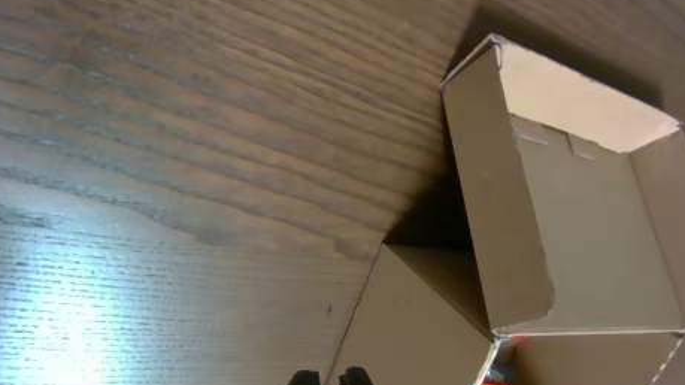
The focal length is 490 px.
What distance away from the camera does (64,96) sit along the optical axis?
0.624 feet

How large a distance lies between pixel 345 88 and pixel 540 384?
307mm

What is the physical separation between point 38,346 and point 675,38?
442mm

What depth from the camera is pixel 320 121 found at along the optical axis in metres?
0.25

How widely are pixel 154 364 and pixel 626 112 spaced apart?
32.9 centimetres

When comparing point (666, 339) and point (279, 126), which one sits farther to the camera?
point (666, 339)

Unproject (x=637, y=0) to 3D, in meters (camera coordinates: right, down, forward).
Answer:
(0.188, -0.122, 0.321)

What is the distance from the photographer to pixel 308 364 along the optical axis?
1.031 feet

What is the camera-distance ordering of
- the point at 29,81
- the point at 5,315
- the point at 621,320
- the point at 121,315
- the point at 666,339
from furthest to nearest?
the point at 666,339
the point at 621,320
the point at 121,315
the point at 5,315
the point at 29,81

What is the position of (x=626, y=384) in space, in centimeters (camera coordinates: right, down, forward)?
(20.4, 13.8, 34.5)

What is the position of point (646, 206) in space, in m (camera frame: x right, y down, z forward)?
(0.217, 0.010, 0.352)

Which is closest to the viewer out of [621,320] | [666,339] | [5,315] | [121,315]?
[5,315]

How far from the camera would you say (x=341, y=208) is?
0.904 feet

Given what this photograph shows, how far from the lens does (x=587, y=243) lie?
0.954ft

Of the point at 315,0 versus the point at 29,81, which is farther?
the point at 315,0

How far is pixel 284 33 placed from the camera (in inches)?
8.75

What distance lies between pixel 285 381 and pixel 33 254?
17.3cm

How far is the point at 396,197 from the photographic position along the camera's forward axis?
0.29 meters

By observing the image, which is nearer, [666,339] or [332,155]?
[332,155]

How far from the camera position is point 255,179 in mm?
244

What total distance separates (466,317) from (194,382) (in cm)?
16.1

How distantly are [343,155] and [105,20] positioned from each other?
128 mm

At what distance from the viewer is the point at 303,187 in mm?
258
